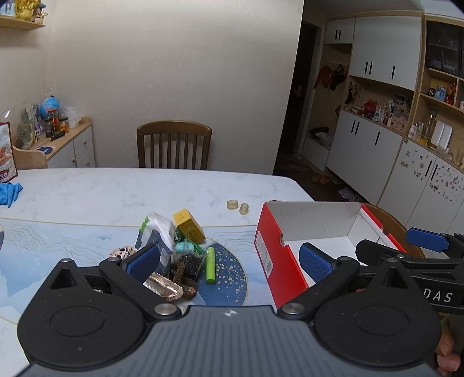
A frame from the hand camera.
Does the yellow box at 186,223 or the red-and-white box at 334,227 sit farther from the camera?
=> the red-and-white box
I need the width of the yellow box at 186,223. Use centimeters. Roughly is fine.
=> 4 cm
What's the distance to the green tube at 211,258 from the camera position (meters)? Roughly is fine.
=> 0.41 m
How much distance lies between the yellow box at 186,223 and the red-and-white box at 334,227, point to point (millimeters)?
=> 365 mm
